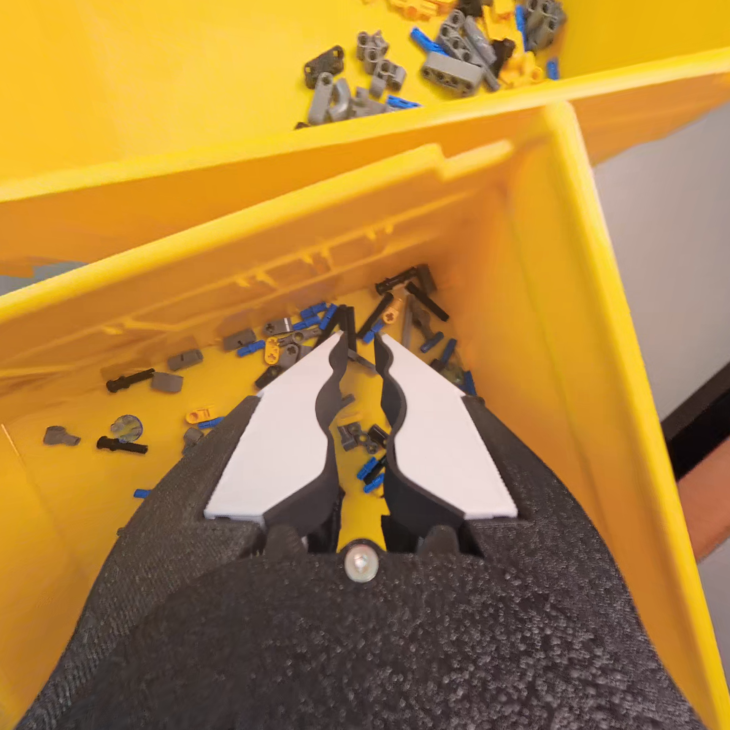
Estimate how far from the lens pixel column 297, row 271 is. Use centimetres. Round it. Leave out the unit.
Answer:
11
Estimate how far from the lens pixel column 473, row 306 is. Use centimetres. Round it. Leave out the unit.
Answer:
15
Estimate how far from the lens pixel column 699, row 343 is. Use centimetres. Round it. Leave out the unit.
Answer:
19
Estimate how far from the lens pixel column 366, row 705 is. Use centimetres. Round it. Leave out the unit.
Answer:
4
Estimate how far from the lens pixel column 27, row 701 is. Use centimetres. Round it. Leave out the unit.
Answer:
15
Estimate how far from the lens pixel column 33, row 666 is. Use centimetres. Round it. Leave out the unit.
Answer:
15
